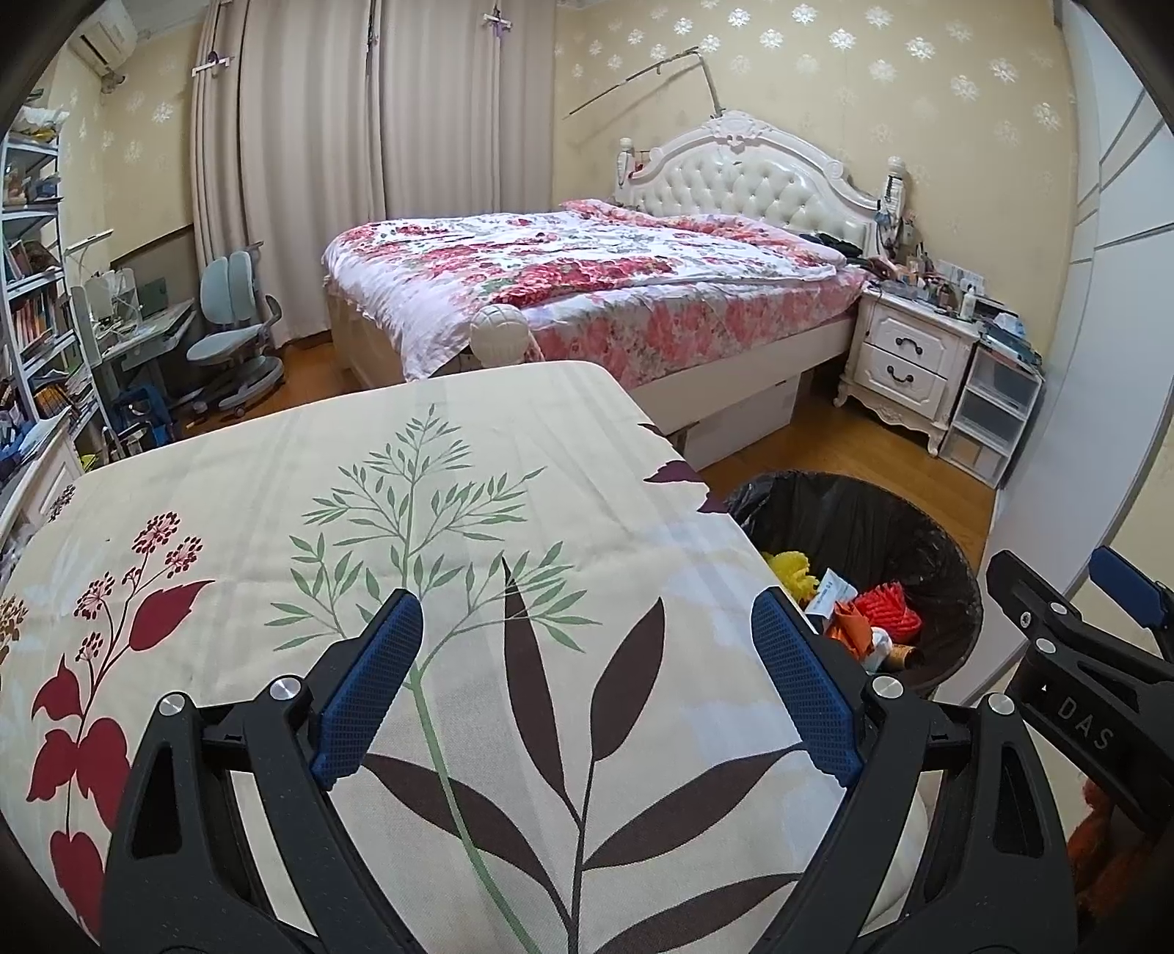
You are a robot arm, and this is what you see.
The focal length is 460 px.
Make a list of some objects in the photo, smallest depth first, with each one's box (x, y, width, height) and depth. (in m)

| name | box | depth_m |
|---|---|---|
| red yarn bundle | [853, 583, 69, 61] | 0.357 |
| yellow yarn bundle | [762, 551, 57, 56] | 0.376 |
| black trash bin | [727, 471, 255, 225] | 0.414 |
| white storage box | [683, 376, 117, 94] | 1.356 |
| white nightstand | [835, 289, 143, 167] | 1.448 |
| blue-gray desk chair | [186, 250, 98, 167] | 1.668 |

